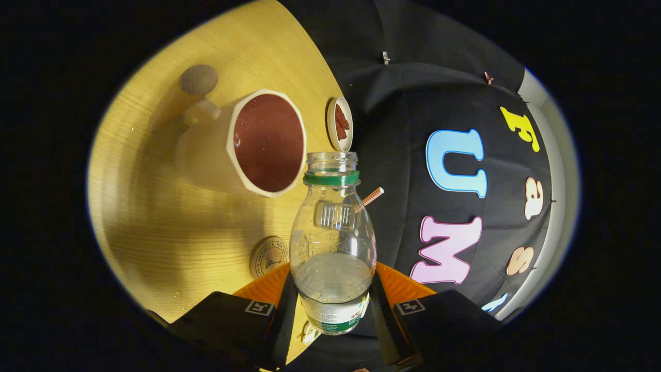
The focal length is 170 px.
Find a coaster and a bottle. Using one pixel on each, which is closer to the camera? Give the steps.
Coaster: at (269, 256), depth ≈ 26.7 cm
Bottle: at (331, 239), depth ≈ 9.2 cm
Compare the depths: 9.2 < 26.7
Answer: bottle
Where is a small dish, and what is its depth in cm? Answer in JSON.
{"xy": [341, 143], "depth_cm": 55.6}
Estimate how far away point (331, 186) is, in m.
0.090
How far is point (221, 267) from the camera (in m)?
0.176
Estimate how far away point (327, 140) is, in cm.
50.4
